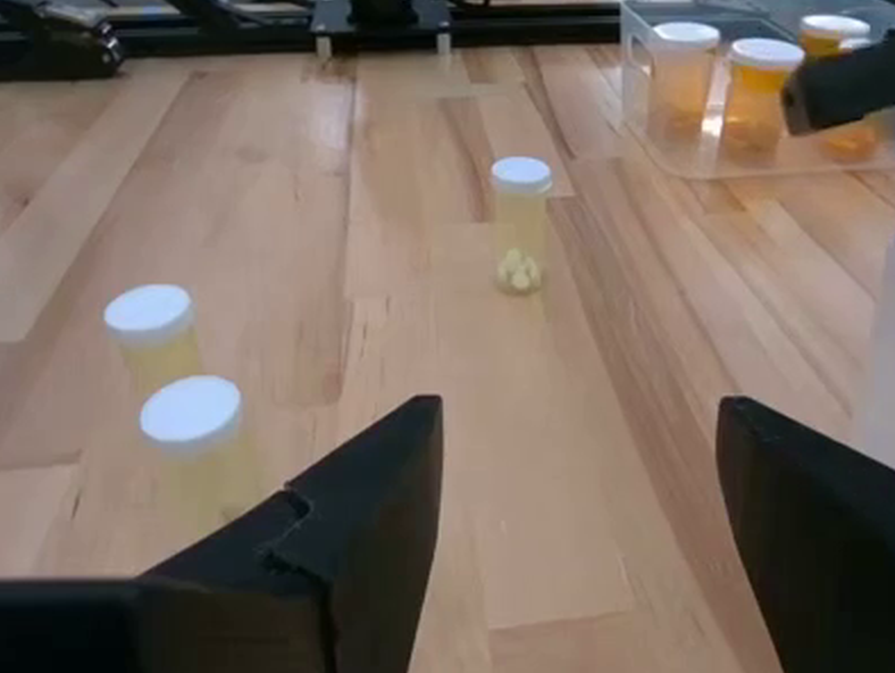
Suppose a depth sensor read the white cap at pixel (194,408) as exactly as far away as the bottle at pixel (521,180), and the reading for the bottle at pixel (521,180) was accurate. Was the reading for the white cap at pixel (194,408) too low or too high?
too high
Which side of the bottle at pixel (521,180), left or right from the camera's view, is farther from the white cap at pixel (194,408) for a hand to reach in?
right
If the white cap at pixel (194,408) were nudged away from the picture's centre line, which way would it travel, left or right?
left
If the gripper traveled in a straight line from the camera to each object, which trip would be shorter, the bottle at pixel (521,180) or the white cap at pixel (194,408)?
the white cap
